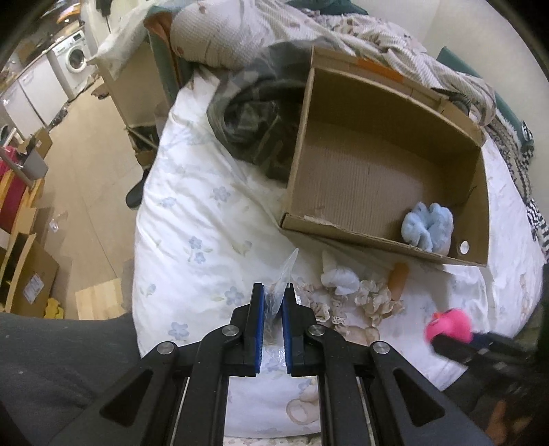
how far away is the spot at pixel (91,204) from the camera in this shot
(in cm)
74.4 cm
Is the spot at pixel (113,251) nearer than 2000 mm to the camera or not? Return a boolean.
true
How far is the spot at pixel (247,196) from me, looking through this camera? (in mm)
264 mm
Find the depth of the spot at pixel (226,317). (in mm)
211 mm
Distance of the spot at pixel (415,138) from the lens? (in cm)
24.4 cm
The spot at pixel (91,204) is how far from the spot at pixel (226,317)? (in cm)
101.8 cm
